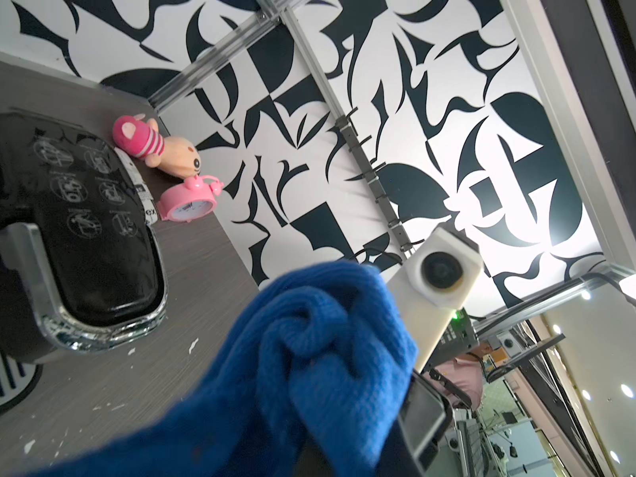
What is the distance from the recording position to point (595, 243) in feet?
2.18

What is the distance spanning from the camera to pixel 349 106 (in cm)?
74.2

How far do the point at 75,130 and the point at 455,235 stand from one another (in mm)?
345

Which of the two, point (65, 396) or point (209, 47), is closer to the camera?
point (65, 396)

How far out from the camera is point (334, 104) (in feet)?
2.38

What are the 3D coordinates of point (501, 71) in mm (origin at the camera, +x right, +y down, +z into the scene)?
(483, -410, 632)

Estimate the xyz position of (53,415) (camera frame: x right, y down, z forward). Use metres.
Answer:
(-0.310, 0.197, 0.367)

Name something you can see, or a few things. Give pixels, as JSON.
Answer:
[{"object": "cloth", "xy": [325, 351]}]

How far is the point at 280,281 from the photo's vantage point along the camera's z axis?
96mm

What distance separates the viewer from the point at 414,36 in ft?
2.18

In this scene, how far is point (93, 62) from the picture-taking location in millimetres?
644

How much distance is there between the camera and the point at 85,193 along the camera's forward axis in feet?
0.82

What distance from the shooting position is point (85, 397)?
39.9cm

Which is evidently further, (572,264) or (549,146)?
(572,264)

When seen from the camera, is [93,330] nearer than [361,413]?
No

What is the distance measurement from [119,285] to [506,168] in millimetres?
843

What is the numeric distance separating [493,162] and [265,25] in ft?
2.37

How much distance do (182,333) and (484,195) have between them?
0.81 metres
